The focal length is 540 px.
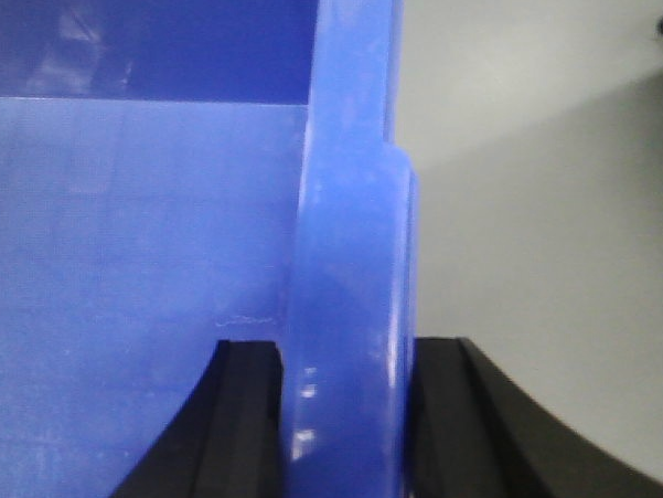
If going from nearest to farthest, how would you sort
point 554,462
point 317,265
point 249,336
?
point 554,462, point 317,265, point 249,336

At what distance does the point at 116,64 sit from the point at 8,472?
20.0 cm

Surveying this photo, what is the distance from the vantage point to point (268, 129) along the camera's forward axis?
293 millimetres

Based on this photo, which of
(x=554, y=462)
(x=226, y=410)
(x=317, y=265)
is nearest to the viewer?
(x=554, y=462)

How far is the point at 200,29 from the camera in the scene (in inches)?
9.32

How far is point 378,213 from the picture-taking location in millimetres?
116

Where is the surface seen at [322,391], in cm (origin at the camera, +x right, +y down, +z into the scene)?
(-0.2, 2.6, 10.3)

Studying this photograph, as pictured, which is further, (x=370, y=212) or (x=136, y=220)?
(x=136, y=220)

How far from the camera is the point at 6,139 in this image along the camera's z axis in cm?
30.8

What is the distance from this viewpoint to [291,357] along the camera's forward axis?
0.11 meters

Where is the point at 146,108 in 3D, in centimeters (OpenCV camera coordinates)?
(-10.1, -7.7, 29.9)

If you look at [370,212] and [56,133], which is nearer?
[370,212]

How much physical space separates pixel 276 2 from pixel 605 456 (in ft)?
0.67

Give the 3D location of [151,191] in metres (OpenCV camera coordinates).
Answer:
(-0.094, -0.030, 0.285)

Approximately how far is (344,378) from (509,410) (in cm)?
3.0

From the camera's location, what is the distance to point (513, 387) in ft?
0.30

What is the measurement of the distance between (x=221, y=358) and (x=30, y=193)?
0.24 m

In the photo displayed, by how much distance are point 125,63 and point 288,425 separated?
0.753ft

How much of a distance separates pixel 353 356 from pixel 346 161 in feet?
0.13

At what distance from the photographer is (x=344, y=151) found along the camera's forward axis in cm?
11.5

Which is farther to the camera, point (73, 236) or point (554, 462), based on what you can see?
point (73, 236)

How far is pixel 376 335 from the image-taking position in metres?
0.10

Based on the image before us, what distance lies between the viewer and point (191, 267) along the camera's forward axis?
274 millimetres
